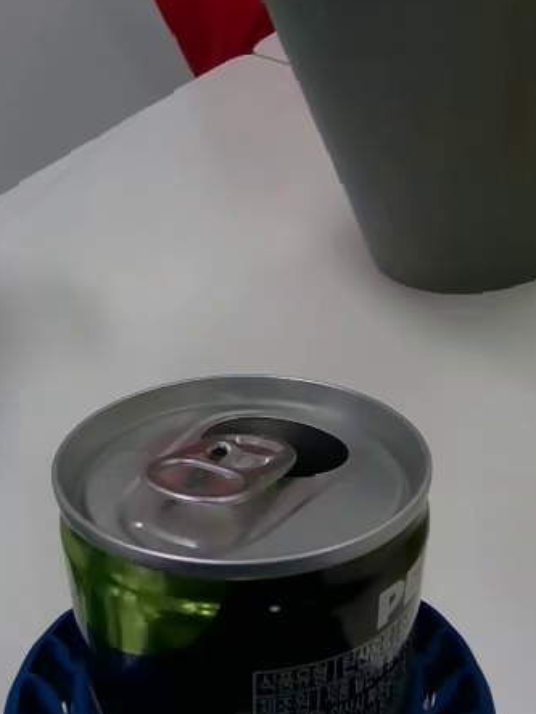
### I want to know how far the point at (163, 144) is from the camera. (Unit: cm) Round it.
77 centimeters

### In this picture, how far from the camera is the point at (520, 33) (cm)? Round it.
28 centimeters

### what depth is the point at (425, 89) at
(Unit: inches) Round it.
12 inches

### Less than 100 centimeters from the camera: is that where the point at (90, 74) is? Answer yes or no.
no

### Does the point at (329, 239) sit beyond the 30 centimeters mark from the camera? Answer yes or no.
yes

